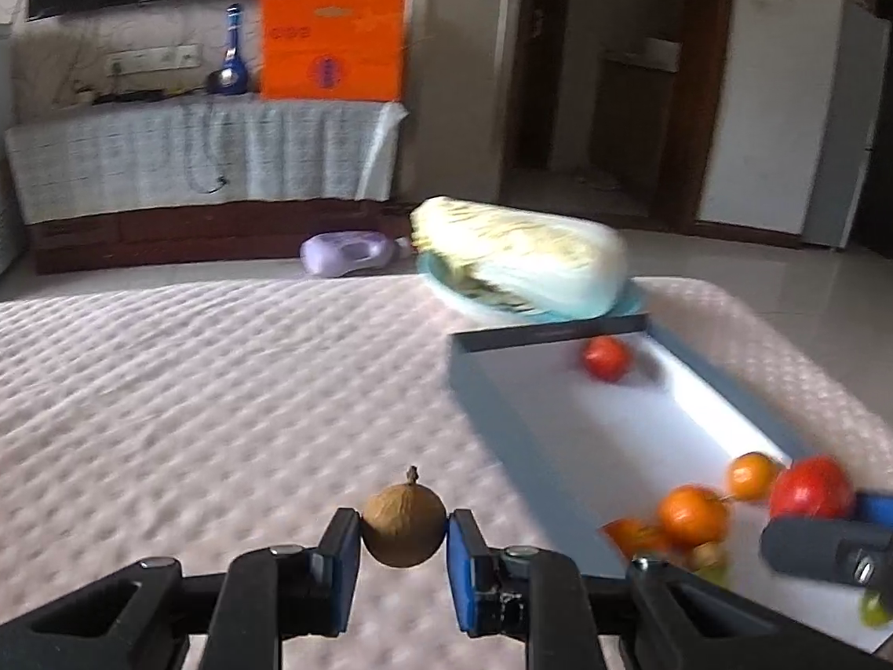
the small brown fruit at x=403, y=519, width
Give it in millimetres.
23 mm

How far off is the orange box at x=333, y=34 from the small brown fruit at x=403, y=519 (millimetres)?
1672 mm

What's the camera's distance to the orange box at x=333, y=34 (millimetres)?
1445 mm

